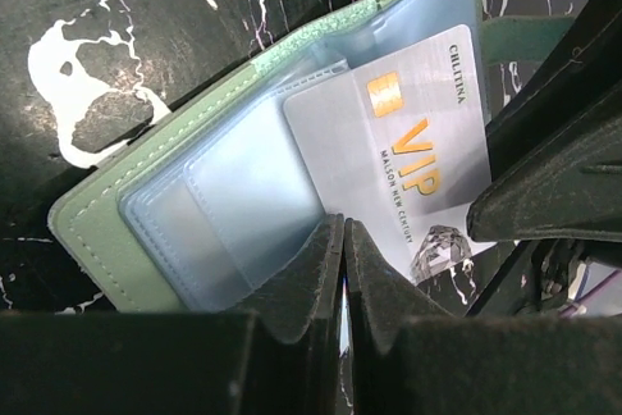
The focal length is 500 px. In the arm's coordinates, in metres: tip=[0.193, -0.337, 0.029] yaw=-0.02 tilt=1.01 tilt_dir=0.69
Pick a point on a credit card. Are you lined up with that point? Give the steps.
Credit card: pixel (388, 133)
Going straight down, the gripper lands at: (310, 219)
Gap right in the image ≈ 0.009 m
Gap up in the image ≈ 0.029 m
Image right, in the arm's axes = (cos(yaw), sin(yaw)) = (cos(-0.02), sin(-0.02)) = (1.000, -0.020)
Image up, in the arm's axes = (-sin(yaw), cos(yaw)) = (0.020, 1.000)
Move = gap right × image right + gap up × image up = 0.009 × (1.000, -0.020) + 0.029 × (0.020, 1.000) = (0.010, 0.029) m
Goal = tip + move = (0.193, -0.337) + (0.010, 0.029) = (0.203, -0.308) m
Distance to move = √(0.010² + 0.029²) = 0.031 m
Lined up (within 0.02 m)? 0.031 ≥ 0.02, so no
